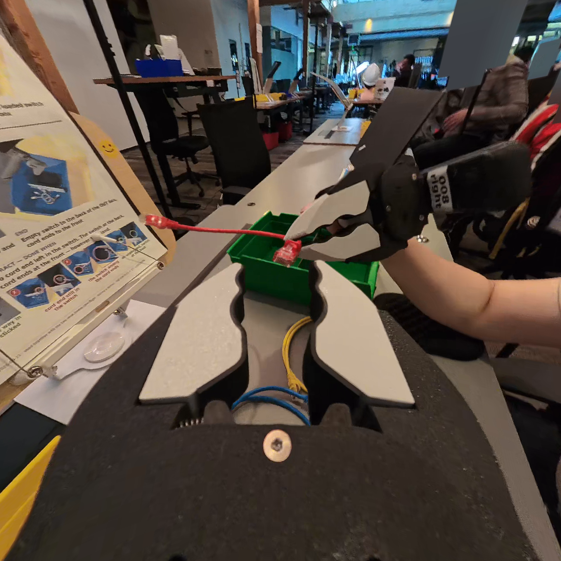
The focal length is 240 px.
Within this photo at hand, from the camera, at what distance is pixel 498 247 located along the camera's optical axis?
1.215 m

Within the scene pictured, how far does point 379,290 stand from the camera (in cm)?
52.6

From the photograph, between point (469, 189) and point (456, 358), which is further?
point (456, 358)

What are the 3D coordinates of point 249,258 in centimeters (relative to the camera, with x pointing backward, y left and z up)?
(-45.5, 5.9, 4.3)

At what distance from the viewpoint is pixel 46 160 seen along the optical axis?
0.279 m

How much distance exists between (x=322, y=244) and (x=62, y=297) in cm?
30.7

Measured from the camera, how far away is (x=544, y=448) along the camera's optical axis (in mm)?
407

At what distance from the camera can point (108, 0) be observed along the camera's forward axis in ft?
15.903

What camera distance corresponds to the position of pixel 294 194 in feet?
3.474

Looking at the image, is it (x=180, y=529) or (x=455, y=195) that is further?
(x=455, y=195)

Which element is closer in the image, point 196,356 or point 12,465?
point 196,356

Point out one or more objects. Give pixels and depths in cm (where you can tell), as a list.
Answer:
- yellow cord [286,349]
- wooden stand [166,238]: 41.3 cm
- blue cord [267,399]
- green bin [273,282]: 48.2 cm

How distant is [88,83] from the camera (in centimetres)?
389.6

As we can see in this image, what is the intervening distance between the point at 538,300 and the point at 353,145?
174.6cm

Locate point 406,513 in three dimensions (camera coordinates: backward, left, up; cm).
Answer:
(-4.1, -2.2, -4.0)

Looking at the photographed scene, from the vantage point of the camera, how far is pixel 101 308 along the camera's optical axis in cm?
31.5

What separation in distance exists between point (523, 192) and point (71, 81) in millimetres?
5759

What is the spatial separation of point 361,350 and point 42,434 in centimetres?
47.1
